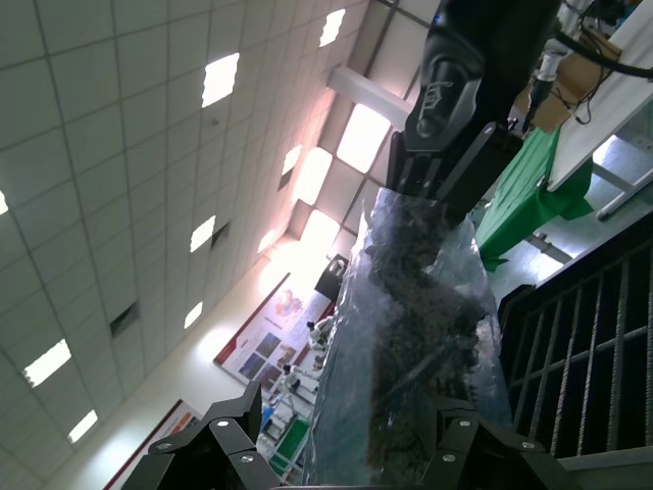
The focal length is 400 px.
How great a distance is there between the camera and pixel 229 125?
210.22 inches

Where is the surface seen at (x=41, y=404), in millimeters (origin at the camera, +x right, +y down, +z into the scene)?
(-3672, 2098, 5145)

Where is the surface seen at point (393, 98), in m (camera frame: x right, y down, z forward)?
(1.225, -2.551, 7.042)

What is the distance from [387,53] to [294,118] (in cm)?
212.6

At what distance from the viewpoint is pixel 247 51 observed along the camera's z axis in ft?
15.65

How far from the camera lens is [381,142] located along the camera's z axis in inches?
323.64

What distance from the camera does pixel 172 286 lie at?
6.60m

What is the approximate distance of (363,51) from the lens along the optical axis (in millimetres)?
7455

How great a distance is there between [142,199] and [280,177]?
12.315ft

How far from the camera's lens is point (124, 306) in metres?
5.61

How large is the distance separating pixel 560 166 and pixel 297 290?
8.39 metres

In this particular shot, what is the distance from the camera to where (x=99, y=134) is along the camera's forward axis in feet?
11.60

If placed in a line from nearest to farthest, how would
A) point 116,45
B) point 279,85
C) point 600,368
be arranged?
point 600,368 → point 116,45 → point 279,85

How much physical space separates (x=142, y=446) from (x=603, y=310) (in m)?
8.42

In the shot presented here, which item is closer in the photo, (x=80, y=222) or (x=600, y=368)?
(x=600, y=368)

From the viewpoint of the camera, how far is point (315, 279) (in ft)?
32.64

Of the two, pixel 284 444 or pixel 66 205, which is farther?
pixel 284 444

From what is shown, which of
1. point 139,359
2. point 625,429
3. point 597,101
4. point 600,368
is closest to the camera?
point 625,429

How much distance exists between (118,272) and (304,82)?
4.09 meters

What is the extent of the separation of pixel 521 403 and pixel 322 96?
7.71 m

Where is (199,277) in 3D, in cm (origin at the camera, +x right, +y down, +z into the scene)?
(-228.7, 62.2, 736.0)

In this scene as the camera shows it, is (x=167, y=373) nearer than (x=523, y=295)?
No

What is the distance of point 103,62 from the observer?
10.424ft
